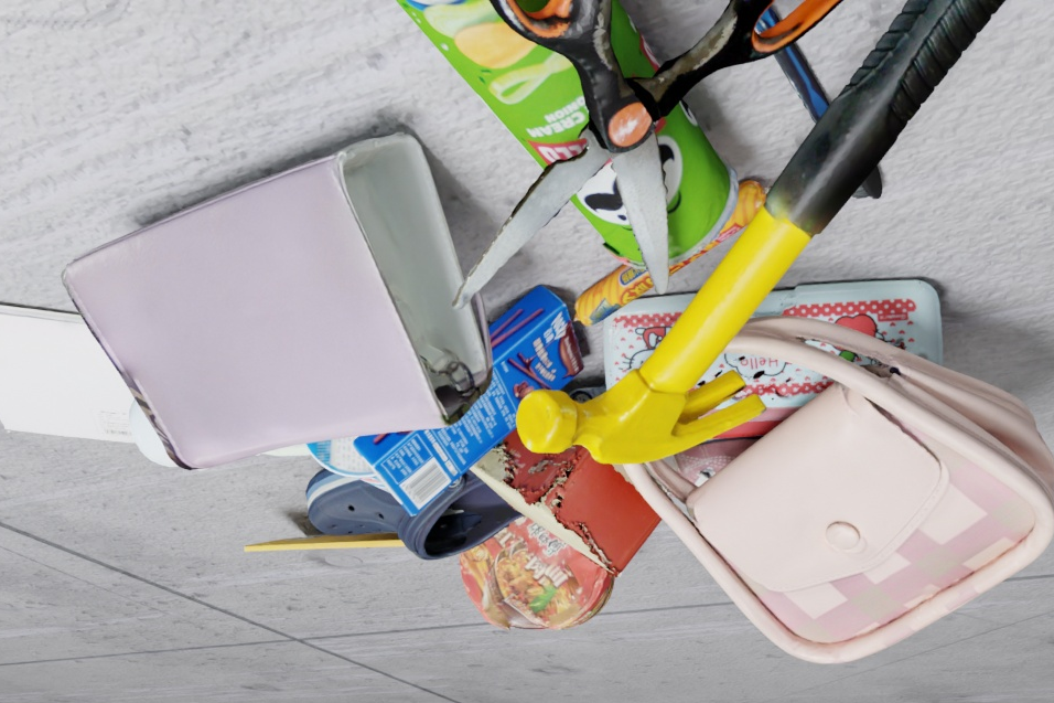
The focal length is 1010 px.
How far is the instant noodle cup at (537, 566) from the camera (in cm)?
94.0
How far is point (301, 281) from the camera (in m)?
0.500
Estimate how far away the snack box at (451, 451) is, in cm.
65.4
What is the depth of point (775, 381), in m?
0.595
